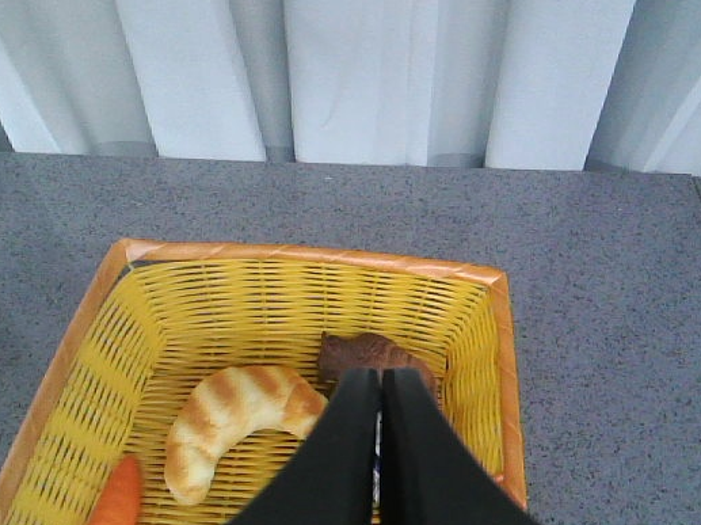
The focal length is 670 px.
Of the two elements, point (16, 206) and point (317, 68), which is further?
point (16, 206)

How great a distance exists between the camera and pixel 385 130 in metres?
0.61

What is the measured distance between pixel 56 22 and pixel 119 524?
0.41 m

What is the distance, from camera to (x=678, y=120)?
579 mm

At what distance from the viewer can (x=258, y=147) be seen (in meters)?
0.63

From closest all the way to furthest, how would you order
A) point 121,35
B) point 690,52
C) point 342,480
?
point 342,480
point 690,52
point 121,35

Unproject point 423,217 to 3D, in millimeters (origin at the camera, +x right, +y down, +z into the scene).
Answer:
(66, -40, 597)

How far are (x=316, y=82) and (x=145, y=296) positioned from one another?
0.23 metres

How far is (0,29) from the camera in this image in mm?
537

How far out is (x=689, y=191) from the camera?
2.029ft

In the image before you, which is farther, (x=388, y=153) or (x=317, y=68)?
(x=388, y=153)

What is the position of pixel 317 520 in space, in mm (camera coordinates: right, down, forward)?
(-3, 26, 69)

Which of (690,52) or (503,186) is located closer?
(690,52)

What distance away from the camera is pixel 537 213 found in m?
0.60

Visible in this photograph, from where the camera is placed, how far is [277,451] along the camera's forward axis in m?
0.46

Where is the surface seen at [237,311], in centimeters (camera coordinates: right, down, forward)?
(-8.3, 3.6, 49.9)

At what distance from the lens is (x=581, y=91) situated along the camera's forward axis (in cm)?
55.8

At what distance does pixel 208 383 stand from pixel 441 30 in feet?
1.07

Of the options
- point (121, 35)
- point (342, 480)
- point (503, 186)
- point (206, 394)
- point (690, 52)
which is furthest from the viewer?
point (503, 186)

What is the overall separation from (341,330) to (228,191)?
0.19m

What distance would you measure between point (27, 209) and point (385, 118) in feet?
1.06

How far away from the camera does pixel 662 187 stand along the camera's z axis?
622 mm

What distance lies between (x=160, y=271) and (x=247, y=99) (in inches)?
7.21
